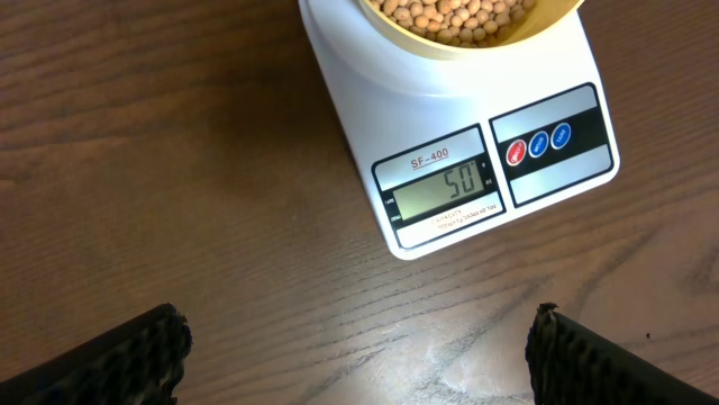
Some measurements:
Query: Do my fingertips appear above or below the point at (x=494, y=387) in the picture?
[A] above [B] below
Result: [A]
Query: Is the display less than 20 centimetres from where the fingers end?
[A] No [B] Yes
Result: [B]
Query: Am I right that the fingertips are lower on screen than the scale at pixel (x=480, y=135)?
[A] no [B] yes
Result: [B]
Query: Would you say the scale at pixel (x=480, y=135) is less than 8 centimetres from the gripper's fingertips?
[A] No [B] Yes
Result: [A]
